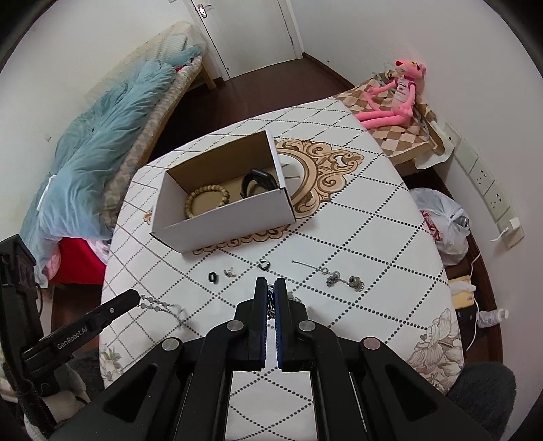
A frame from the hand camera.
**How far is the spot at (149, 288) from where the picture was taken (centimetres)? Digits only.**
29

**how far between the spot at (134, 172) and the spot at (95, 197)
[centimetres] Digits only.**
23

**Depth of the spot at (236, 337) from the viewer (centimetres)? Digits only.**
7

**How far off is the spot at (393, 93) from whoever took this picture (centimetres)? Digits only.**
60

